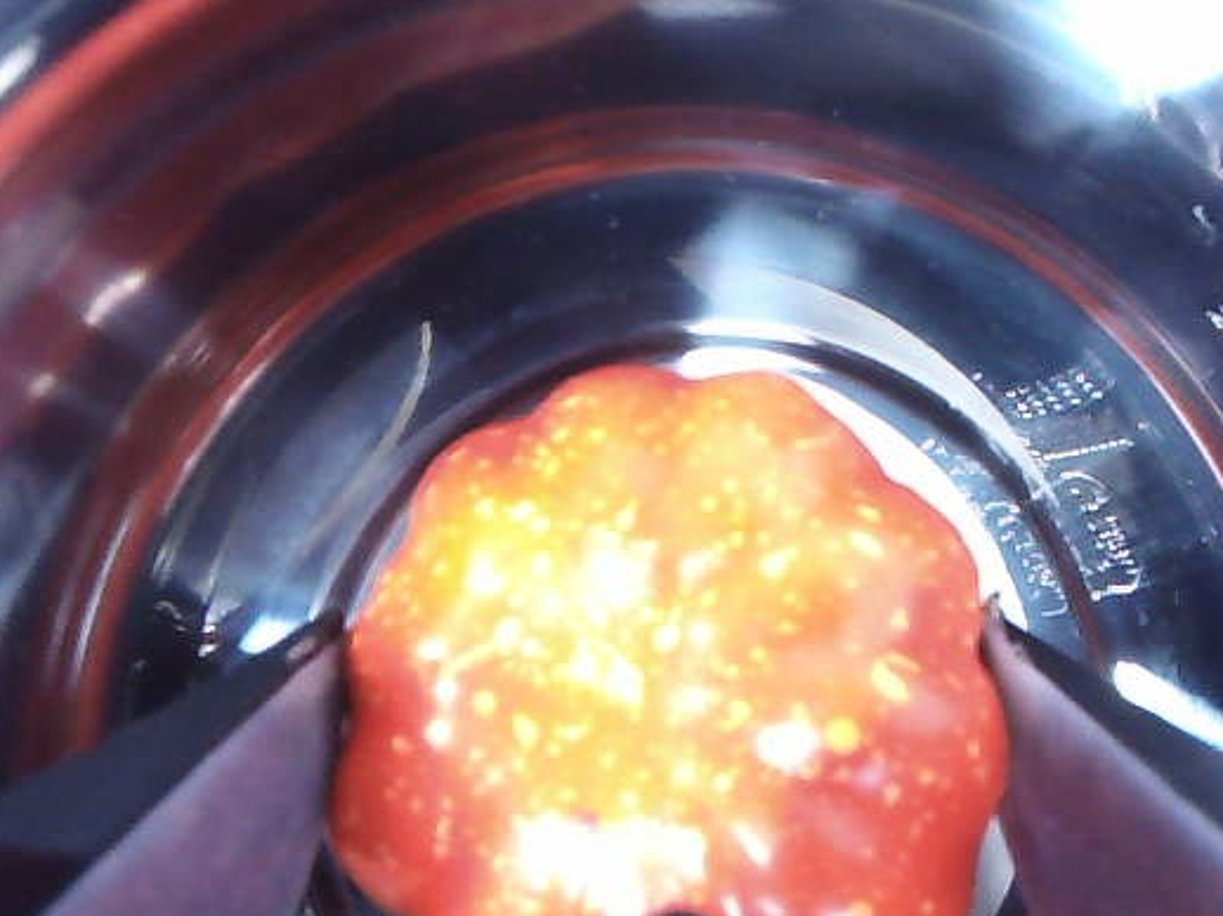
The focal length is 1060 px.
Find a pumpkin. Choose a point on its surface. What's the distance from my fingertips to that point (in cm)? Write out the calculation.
Where the fingertips would meet: pixel (662, 639), depth ≈ 13.4 cm
Pumpkin: pixel (669, 697), depth ≈ 9.6 cm
Ahead = object depth − fingertip depth = 9.6 − 13.4 = -3.8 cm
Right of the fingertips ≈ 0.1 cm
Down from the fingertips ≈ -0.2 cm
Straight-line distance = √(ahead² + right² + down²) = √((-3.8)² + 0.1² + (-0.2)²) = 3.8 cm
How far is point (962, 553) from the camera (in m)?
0.11
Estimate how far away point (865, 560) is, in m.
0.10
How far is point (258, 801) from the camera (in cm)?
8.7
